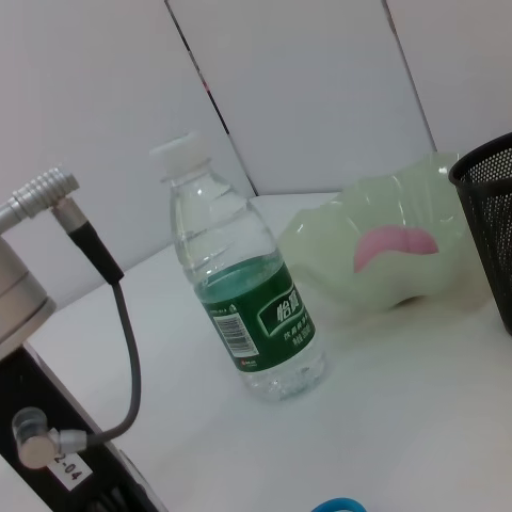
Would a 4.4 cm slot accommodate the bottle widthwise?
no

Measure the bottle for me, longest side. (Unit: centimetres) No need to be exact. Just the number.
18

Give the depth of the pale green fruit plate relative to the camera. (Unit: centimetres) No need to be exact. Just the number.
58

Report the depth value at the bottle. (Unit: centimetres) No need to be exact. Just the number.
39

